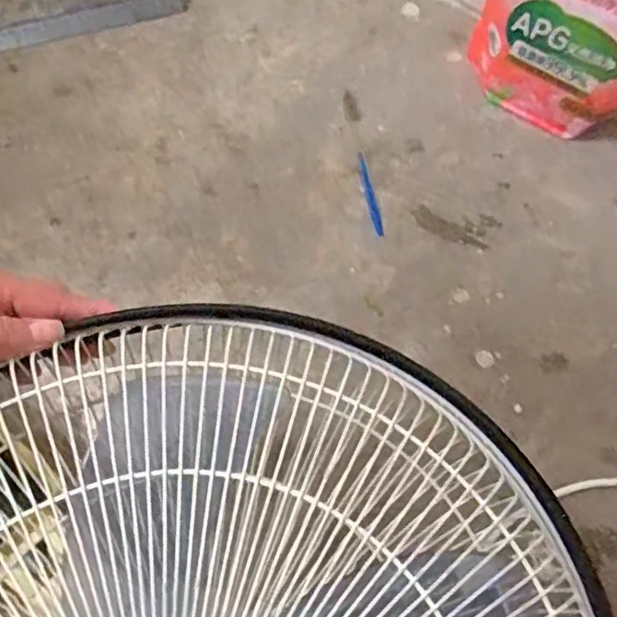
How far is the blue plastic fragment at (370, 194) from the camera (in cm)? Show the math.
Edges: (358, 153), (381, 236)
True size: about 8.7 cm
Size in the image = sqrt((381 - 358)^2 + (236 - 153)^2) = 86 px
Focal length: about 660 px
Depth = focal length * true size / size in the image = 660 * 8.7 / 86 = 66.8 cm
